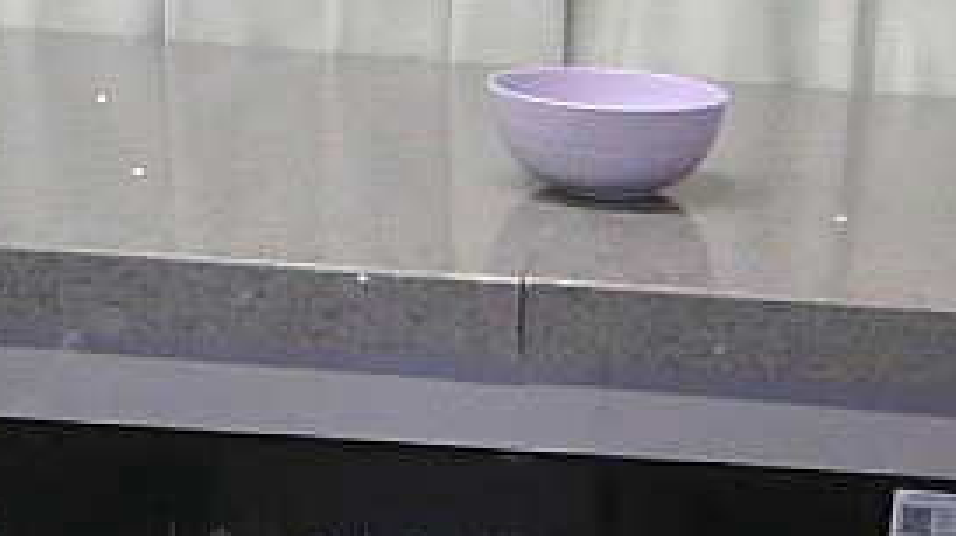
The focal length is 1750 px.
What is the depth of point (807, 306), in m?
0.797
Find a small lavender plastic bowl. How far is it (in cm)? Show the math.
Pixel: (590, 131)
Edges: (502, 133), (716, 133)
Apparent span = 716 - 502 = 214 px
Real span ≈ 11.5 cm
Distance from the camera = focal length × real span / apparent span = 1750 × 11.5 / 214 = 94.0 cm
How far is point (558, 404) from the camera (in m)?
0.825
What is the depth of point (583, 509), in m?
0.844
